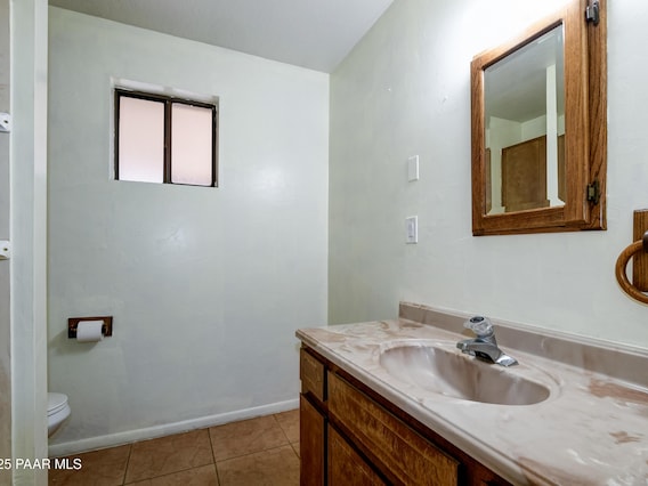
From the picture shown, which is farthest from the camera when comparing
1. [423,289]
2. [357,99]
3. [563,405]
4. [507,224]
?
[357,99]

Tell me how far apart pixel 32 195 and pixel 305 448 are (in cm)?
136

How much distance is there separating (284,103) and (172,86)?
74cm

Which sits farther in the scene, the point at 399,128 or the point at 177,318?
the point at 177,318

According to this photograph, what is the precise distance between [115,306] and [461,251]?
197 centimetres

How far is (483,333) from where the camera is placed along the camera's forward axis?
991 millimetres

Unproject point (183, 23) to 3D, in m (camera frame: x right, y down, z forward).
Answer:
(-0.84, -1.32, 2.01)

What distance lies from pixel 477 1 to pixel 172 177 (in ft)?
6.51

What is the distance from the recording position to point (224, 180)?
226 cm

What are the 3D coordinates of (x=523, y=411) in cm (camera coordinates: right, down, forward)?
(40, 34, 65)

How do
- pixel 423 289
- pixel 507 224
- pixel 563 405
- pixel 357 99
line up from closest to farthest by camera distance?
pixel 563 405 → pixel 507 224 → pixel 423 289 → pixel 357 99

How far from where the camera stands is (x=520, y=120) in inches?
42.7

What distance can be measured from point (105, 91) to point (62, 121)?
0.29 metres

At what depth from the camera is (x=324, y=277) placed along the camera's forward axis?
2540 millimetres

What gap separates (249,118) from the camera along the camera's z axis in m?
2.32

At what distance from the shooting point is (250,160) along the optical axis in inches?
91.7

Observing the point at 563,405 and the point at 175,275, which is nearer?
the point at 563,405

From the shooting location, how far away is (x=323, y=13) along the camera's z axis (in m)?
1.87

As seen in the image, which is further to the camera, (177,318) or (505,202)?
(177,318)

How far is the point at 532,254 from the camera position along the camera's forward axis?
1039 millimetres

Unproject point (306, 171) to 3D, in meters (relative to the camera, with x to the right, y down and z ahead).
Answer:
(-0.13, -0.54, 2.50)

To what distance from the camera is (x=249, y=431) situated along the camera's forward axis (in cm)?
214

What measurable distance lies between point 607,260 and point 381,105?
1374mm
